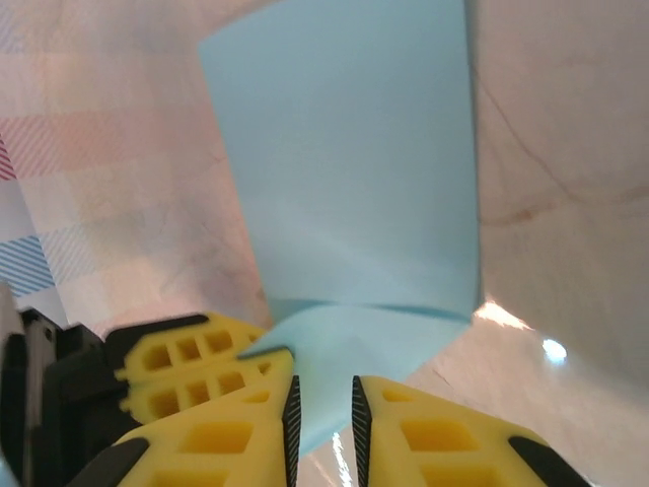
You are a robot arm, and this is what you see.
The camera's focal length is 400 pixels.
how far away is pixel x=385, y=170 from pixel x=525, y=60
Give it in cm. -> 4.3 cm
How far does the camera sit from pixel x=623, y=48? Give it in cm. -> 7.0 cm
which one closer to camera, pixel x=466, y=332 or pixel x=525, y=60? -> pixel x=525, y=60
Tell me how far into the scene pixel x=385, y=170 sits, measured from the camera. Give it in cm. -> 11.3 cm
What distance separates pixel x=539, y=32 from the camera? Give it in cm. -> 7.7 cm
Using depth, how far is pixel x=349, y=295 from pixel x=623, y=48? Give it in cm. -> 9.8 cm
How long would a straight line from pixel x=356, y=187 to pixel x=466, y=332 be? Give it in cm. -> 5.3 cm
Distance from camera to pixel x=356, y=187: does it exceed 9 cm? -> yes
